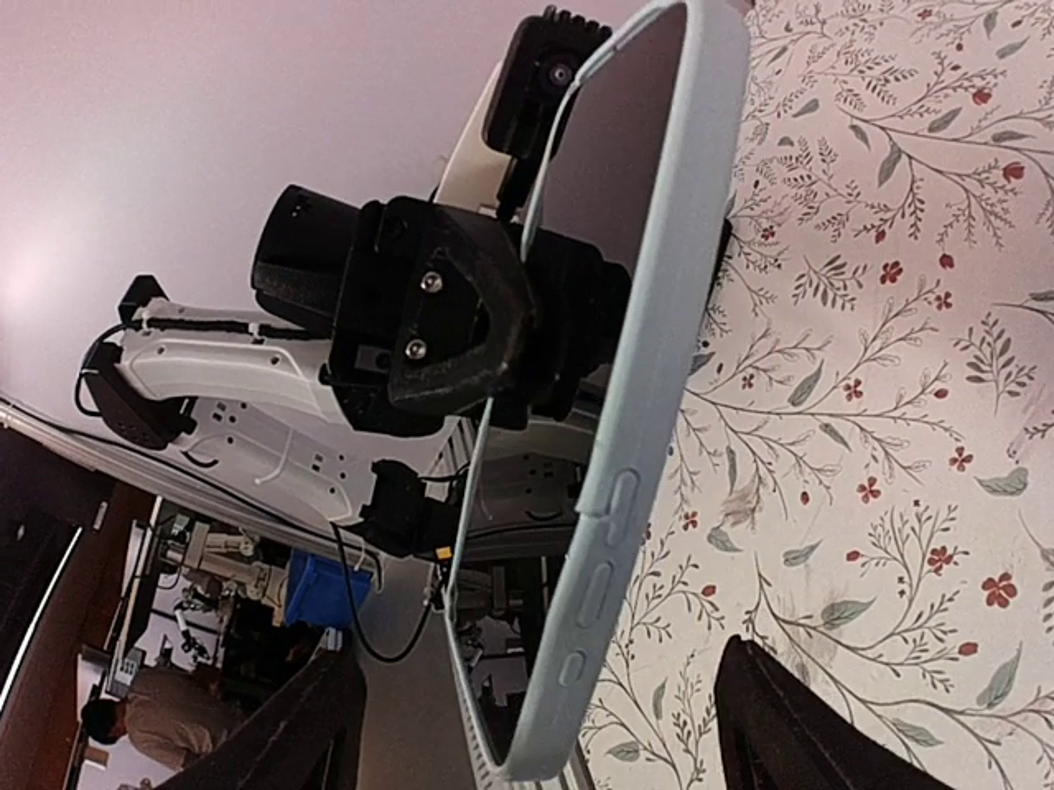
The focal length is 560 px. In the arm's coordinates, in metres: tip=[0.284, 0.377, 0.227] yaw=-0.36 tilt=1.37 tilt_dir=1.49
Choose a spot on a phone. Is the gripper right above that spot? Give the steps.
Phone: pixel (638, 180)
Going straight down, the gripper lands at: (923, 703)
Error right in the image ~ 0.064 m, ignoring height (the point only appears left of the landing spot because of the viewpoint)
Error up in the image ~ 0.056 m
Image right, in the arm's axes = (cos(yaw), sin(yaw)) = (cos(-0.36), sin(-0.36)) = (0.936, -0.352)
Image up, in the arm's axes = (-sin(yaw), cos(yaw)) = (0.352, 0.936)
Move = error right * image right + error up * image up = 0.064 * (0.936, -0.352) + 0.056 * (0.352, 0.936) = (0.080, 0.030) m
New position = tip + move = (0.284, 0.377) + (0.080, 0.030) = (0.364, 0.407) m
Distance to move = sqrt(0.080**2 + 0.030**2) = 0.085 m
Lined up (within 0.02 m)? 0.085 >= 0.02, so no
